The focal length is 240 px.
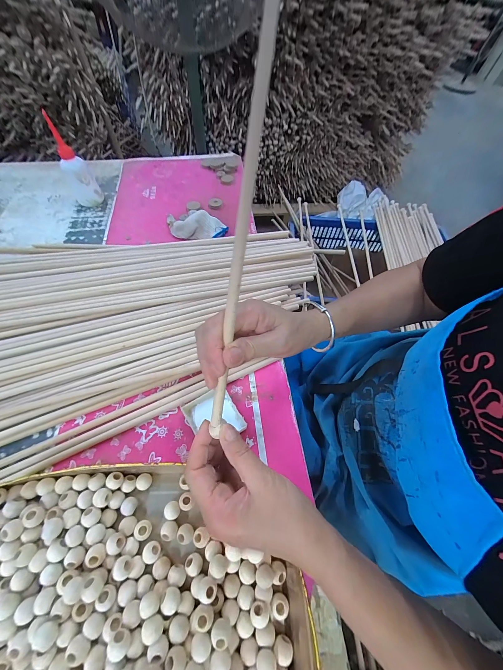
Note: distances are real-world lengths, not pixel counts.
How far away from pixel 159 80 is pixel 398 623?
1.686 m

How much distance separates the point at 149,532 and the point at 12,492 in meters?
0.167

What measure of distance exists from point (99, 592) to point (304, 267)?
516 millimetres

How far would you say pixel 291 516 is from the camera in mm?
196

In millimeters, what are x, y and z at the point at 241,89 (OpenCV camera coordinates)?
(-44, -1140, 1124)

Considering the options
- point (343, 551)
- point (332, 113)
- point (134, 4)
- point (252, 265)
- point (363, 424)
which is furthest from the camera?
point (332, 113)

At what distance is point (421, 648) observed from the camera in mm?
178

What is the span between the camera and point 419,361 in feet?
0.746

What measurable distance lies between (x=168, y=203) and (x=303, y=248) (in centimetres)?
39.3

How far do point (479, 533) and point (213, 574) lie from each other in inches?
9.64

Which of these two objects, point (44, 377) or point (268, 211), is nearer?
point (44, 377)

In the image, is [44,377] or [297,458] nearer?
[297,458]

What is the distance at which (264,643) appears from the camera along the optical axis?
0.780 feet

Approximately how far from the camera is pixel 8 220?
1.912 feet

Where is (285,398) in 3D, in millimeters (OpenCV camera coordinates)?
(55, 101, 385)

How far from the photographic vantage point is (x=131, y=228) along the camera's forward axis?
0.575 metres

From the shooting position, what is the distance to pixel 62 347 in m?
0.397

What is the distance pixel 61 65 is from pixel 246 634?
146.1cm

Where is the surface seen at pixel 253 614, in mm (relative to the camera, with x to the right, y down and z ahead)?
(2, 281, 243)

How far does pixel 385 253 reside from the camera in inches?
43.53

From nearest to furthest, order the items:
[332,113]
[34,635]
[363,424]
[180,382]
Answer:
[34,635], [363,424], [180,382], [332,113]

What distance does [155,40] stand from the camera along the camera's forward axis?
987 millimetres

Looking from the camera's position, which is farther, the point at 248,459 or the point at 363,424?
the point at 363,424
